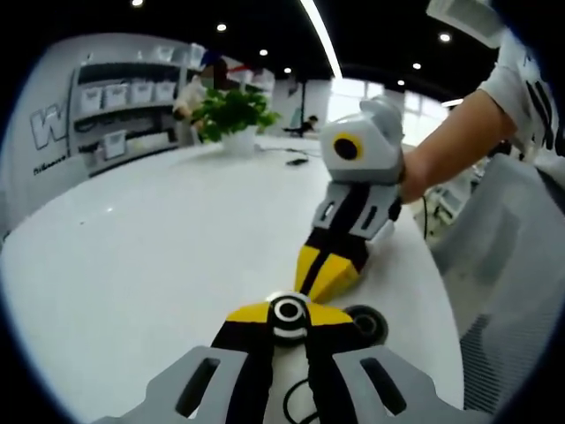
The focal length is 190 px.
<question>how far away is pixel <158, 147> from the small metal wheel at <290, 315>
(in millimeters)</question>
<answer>about 2626 mm</answer>
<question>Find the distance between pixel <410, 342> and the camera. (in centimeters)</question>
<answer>about 10.3 cm</answer>
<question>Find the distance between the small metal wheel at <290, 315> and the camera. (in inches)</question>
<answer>about 4.7 in</answer>
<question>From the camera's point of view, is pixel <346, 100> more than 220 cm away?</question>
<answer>yes</answer>
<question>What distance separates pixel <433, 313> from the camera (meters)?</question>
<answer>about 0.124 m</answer>
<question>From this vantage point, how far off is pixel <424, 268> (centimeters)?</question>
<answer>about 18.4 cm</answer>
